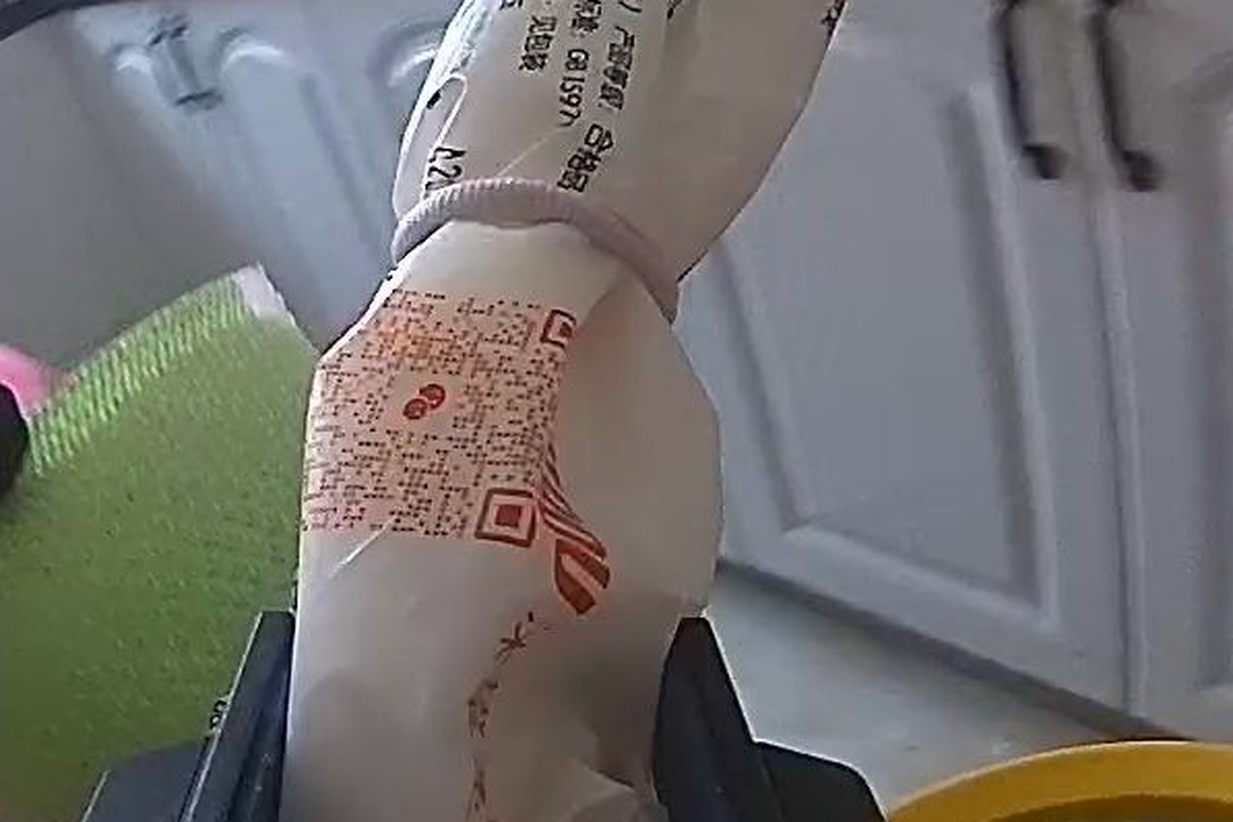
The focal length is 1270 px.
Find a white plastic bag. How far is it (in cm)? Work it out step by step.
Position in the image: (538, 476)
Edges: (307, 432), (718, 488)
Apparent size = √((718 - 307)² + (488 - 432)²) = 415 px
Real size ≈ 3.8 cm
Depth = focal length · real size / apparent size = 1270 · 3.8 / 415 = 11.6 cm
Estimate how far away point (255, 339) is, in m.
0.180
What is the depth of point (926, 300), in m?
0.783
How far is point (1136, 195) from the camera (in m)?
0.607
